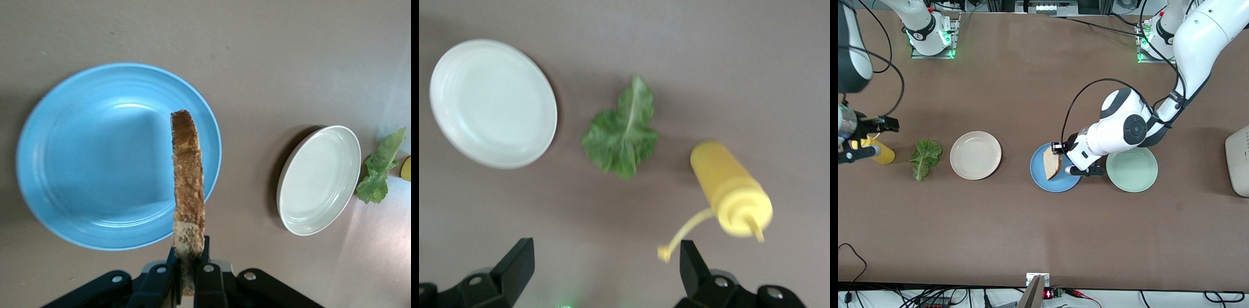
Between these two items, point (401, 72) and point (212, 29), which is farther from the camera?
point (401, 72)

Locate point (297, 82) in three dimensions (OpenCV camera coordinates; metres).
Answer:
(0.131, -0.109, 0.362)

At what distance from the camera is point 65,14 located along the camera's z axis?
214 millimetres

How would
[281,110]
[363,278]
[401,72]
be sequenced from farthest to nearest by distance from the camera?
[363,278] > [401,72] > [281,110]

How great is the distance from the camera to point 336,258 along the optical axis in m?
0.572

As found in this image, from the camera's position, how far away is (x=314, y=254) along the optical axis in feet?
1.708

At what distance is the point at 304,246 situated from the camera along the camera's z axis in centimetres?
49.3

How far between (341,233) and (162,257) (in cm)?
42.3

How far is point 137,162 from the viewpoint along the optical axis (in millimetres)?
272

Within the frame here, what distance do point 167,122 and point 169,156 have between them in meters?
0.040

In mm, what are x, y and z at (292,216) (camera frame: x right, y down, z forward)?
(148, 105, 433)

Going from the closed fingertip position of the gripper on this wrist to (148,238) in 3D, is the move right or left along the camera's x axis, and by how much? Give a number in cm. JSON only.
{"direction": "left", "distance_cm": 5.7}

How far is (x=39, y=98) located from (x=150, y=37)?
120mm

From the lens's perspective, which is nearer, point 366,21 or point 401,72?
point 366,21

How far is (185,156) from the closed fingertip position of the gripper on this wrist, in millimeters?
71

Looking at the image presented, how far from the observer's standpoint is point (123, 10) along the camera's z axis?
0.234 metres

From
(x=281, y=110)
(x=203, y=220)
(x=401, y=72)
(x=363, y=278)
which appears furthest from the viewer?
(x=363, y=278)

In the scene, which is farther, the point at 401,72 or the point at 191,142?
the point at 401,72

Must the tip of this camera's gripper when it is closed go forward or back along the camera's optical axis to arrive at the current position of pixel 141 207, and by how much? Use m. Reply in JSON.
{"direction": "forward", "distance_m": 0.123}

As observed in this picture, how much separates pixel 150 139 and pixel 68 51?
110 millimetres

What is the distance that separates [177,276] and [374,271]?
2.648 ft

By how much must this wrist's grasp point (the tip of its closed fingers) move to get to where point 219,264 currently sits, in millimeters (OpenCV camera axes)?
(17, -7, -37)

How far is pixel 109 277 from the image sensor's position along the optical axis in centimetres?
10.9

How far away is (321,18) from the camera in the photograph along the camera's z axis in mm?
350

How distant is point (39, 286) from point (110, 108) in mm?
208

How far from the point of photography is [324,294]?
596 millimetres

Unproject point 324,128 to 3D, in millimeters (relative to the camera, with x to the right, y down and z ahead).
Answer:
(179, -43, 380)
